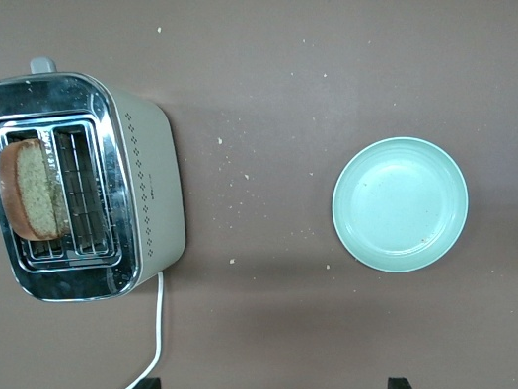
If an object at the centre and the toaster were listed from right to left, would the toaster be listed after or before the centre object?
after
On which side of the toaster, left or right as the camera sees it, should a brace go so it doesn't tip when the gripper pushes it sideways?
left
